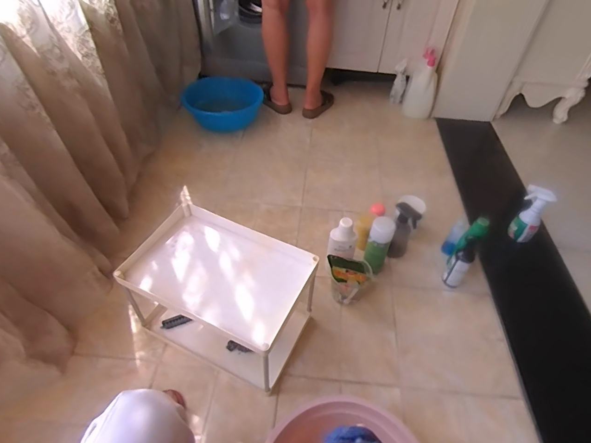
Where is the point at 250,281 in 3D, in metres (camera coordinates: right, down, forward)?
(-0.101, 0.135, 0.814)

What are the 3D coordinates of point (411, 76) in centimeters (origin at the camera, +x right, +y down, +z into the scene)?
(59.1, -74.0, 182.1)

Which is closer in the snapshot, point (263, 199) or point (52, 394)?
point (52, 394)

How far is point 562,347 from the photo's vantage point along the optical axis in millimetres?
1058

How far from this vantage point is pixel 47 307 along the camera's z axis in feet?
2.98

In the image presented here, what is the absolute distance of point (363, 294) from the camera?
1.05m

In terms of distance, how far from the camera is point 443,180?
139.5cm

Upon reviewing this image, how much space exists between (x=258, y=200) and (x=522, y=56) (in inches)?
54.24

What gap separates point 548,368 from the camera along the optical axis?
1057mm

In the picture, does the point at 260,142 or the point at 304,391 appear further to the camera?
the point at 260,142

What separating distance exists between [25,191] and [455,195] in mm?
1266

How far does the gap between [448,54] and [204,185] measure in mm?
1258

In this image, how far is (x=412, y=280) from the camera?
3.538ft

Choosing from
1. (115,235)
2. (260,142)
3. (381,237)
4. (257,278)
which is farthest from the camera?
(260,142)

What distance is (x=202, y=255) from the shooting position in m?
0.87

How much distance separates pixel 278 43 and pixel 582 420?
5.630 feet

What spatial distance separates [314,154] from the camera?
5.030 ft

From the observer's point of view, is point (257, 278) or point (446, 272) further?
point (446, 272)

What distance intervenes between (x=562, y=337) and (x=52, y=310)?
1.42 meters

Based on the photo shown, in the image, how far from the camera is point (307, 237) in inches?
46.96

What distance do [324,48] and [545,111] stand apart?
3.977ft

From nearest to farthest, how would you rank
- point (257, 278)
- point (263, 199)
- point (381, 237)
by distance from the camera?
point (257, 278) → point (381, 237) → point (263, 199)

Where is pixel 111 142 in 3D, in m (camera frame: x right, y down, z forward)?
(-0.617, -0.266, 1.244)
